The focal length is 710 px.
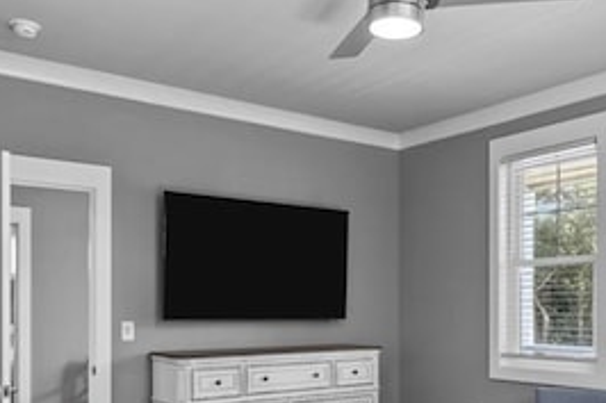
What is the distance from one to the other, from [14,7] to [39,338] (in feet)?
12.4

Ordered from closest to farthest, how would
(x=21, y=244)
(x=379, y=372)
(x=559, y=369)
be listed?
(x=559, y=369) → (x=379, y=372) → (x=21, y=244)

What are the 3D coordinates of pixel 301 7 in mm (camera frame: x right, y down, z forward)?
(8, -856, 3373)

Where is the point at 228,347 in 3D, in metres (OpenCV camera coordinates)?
(-0.49, 0.99, 4.70)

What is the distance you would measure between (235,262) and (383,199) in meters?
1.43

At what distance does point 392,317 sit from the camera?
551 centimetres

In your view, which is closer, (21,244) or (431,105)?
(431,105)

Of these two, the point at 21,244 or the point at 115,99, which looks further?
the point at 21,244

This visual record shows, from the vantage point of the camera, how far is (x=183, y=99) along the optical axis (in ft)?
15.5

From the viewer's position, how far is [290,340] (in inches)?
197

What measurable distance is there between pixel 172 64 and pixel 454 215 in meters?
2.22

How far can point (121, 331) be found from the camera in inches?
171

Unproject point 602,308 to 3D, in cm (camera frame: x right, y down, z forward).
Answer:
(177, 63, 401)

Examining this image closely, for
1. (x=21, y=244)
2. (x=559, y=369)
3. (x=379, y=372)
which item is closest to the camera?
(x=559, y=369)

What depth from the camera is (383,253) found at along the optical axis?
18.1 feet

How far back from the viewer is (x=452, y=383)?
4.96 metres

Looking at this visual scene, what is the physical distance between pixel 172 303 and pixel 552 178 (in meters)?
2.56

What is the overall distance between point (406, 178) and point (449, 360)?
1480 mm

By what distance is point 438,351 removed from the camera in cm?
512

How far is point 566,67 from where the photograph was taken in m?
4.06

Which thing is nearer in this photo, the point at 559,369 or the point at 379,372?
the point at 559,369

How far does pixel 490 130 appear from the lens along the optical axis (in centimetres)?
489

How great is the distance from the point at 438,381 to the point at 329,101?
2158 millimetres
